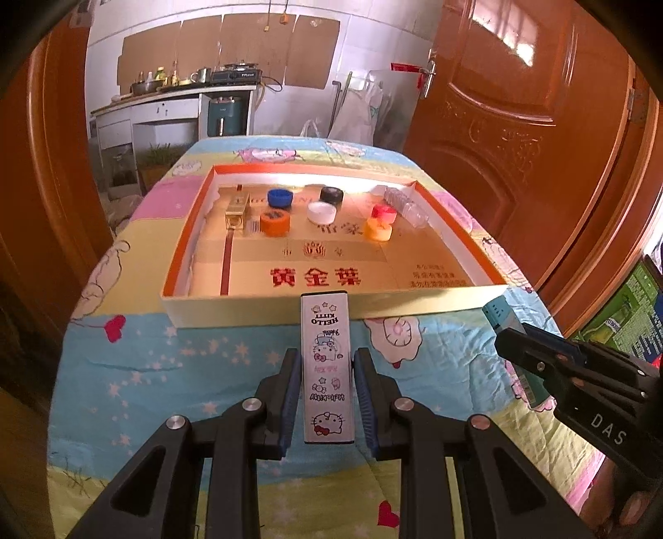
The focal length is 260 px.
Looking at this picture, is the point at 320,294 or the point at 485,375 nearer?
the point at 320,294

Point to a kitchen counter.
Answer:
(164, 97)

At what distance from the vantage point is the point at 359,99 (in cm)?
117.8

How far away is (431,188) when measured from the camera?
454 millimetres

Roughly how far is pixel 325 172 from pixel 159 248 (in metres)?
0.231

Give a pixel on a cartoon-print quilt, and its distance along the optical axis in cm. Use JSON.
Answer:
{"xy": [186, 365], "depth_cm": 14.1}

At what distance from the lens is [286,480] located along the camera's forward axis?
0.109 metres

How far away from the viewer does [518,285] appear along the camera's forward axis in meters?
0.281

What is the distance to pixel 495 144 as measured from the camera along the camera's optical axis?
1.750ft

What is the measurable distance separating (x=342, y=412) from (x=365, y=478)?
5.2 cm

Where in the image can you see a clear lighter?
(406, 205)

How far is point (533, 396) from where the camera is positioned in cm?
15.9

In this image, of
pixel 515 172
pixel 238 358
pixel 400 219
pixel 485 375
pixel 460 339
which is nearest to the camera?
pixel 238 358

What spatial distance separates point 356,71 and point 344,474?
2319mm

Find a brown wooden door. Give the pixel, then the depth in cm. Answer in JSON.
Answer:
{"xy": [517, 145], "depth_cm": 45.8}

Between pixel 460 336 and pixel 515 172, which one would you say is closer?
pixel 460 336

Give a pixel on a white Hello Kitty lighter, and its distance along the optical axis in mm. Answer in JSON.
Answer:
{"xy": [327, 373], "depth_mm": 119}

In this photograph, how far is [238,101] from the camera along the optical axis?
1224 mm

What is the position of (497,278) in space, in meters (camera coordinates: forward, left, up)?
(0.226, -0.177, 0.012)

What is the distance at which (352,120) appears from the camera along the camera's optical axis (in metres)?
1.217

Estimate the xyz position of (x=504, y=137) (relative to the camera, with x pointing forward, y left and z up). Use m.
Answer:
(0.491, -0.495, 0.431)

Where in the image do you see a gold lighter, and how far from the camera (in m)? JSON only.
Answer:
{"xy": [237, 210], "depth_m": 0.225}

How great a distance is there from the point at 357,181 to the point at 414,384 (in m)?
0.285
